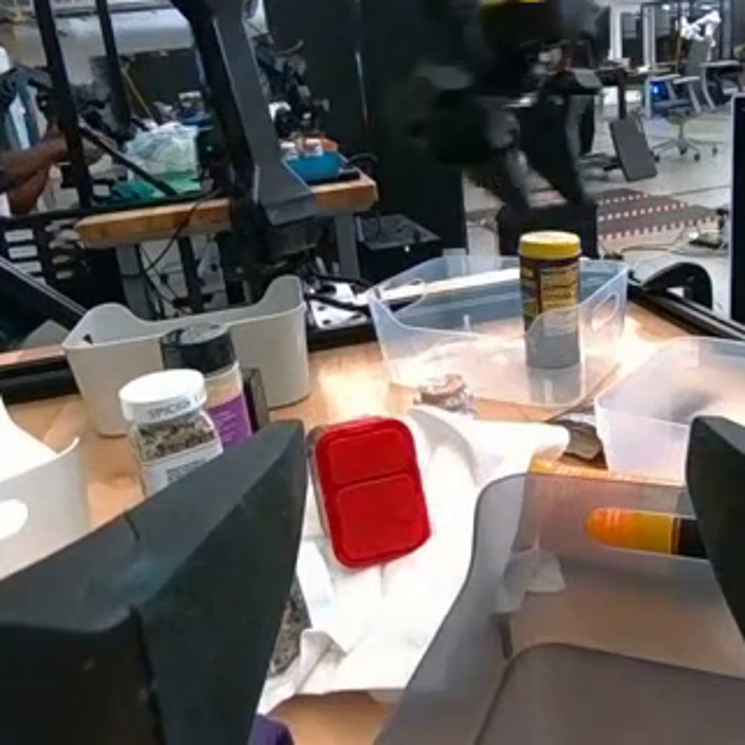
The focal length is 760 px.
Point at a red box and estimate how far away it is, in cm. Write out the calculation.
Pixel: (367, 476)
Endpoints: (355, 420), (383, 562)
Span in the image = √((383 - 355)² + (562 - 420)²) = 145 px
Real span ≈ 6.9 cm
Distance from the camera = focal length × real span / span in the image = 760 × 6.9 / 145 = 36.2 cm
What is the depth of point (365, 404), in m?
0.630
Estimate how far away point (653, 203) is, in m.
4.633
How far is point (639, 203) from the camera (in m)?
4.653
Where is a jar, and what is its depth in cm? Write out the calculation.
Pixel: (172, 428)
Endpoints: (129, 440), (210, 418)
Span in the image = √((210 - 129)² + (440 - 418)²) = 84 px
Real span ≈ 4.2 cm
Distance from the camera = focal length × real span / span in the image = 760 × 4.2 / 84 = 38.0 cm
